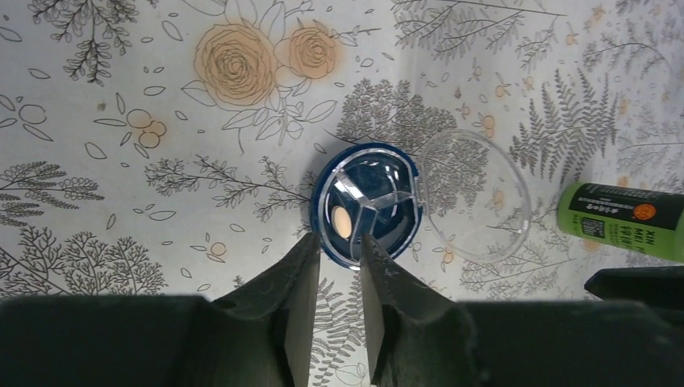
From where the picture was taken, the spot at x=506, y=138 is about 10.4 in away.
The distance separating the spot at x=437, y=184 and the spot at x=506, y=138 is roughly 2.9 in.
The spot at x=437, y=184 is at a depth of 9.4 in.
Of the spot at x=397, y=297 and the spot at x=376, y=252, the camera is farther from the spot at x=376, y=252.
